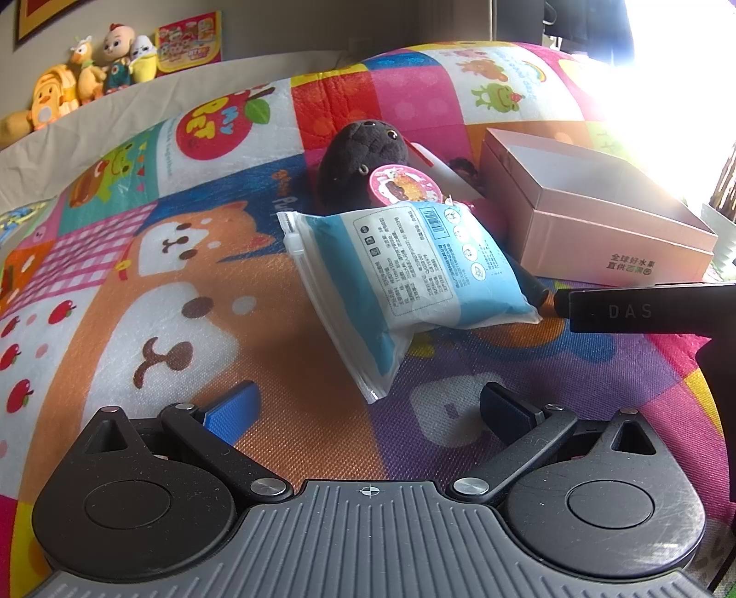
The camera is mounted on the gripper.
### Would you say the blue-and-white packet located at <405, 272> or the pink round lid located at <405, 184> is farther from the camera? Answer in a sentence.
Of the pair the blue-and-white packet located at <405, 272> and the pink round lid located at <405, 184>, the one farther out is the pink round lid.

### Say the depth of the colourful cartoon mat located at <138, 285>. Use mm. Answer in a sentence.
The range from the camera to the colourful cartoon mat located at <138, 285> is 227 mm.

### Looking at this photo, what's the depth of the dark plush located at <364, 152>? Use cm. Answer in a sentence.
From where the picture was taken, the dark plush located at <364, 152> is about 24.9 cm away.

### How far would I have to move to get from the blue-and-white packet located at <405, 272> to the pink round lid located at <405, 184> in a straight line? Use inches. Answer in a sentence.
In the real scene, the blue-and-white packet located at <405, 272> and the pink round lid located at <405, 184> are separated by 4.7 in, point to point.

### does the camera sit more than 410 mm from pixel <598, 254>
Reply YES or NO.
NO

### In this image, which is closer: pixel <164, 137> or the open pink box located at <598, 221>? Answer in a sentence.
In the depth comparison of pixel <164, 137> and the open pink box located at <598, 221>, the closer one is the open pink box located at <598, 221>.

